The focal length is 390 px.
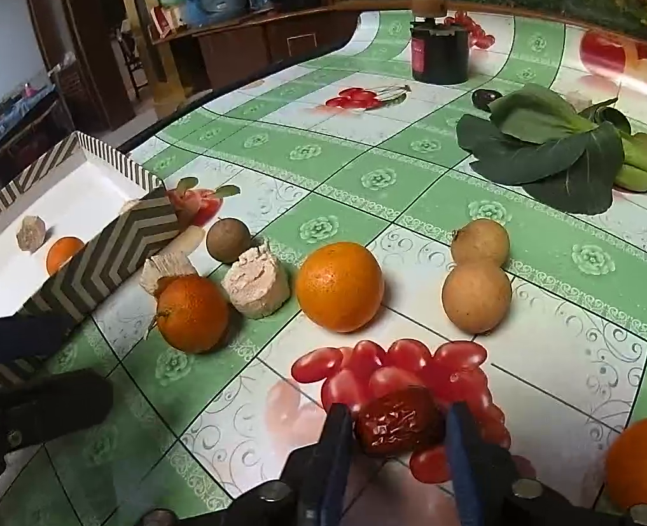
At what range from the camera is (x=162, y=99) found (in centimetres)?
204.0

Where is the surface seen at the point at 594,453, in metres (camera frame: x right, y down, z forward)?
(0.088, 0.061, 0.095)

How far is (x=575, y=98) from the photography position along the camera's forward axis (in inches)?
11.62

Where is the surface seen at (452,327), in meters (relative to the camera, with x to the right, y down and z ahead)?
(0.050, 0.025, 0.145)

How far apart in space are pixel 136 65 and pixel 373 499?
15.390 feet

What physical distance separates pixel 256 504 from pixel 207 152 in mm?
292

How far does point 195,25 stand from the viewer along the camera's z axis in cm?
139.1

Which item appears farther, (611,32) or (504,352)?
(611,32)

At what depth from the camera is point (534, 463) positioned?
9.9 centimetres

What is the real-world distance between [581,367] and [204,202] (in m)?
0.23

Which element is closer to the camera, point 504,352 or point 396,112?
point 504,352

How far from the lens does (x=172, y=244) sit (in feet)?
0.74

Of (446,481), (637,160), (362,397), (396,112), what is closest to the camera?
(446,481)

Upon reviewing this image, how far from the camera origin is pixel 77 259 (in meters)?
0.18

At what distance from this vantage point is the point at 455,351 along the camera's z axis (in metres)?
0.14

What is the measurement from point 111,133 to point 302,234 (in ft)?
12.19

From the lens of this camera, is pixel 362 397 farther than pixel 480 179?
No

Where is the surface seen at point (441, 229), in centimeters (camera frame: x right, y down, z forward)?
(5.7, -1.7, 18.6)

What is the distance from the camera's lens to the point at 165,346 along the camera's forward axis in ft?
0.55

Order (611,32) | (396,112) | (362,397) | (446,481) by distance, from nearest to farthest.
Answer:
(446,481)
(362,397)
(396,112)
(611,32)

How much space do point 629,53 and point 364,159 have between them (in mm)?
304

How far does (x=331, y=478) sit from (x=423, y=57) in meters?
0.36

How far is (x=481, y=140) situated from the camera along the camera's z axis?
9.34 inches
